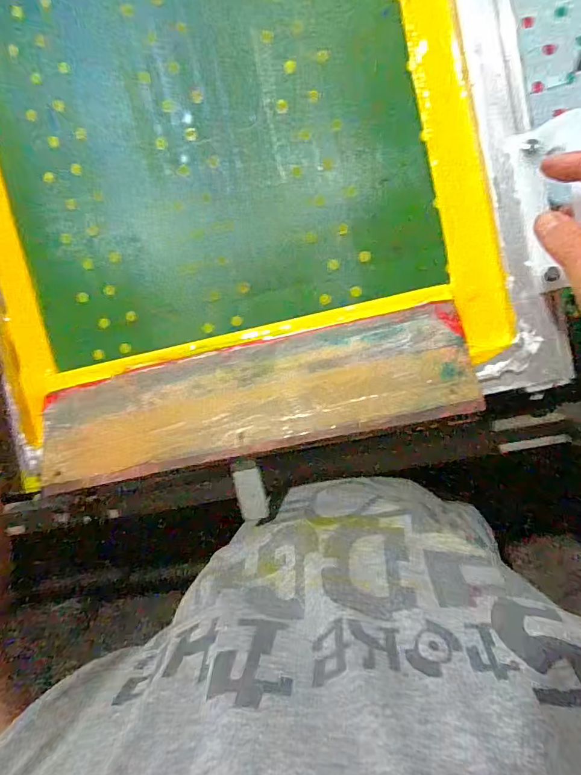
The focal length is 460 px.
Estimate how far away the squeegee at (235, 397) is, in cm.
39.9
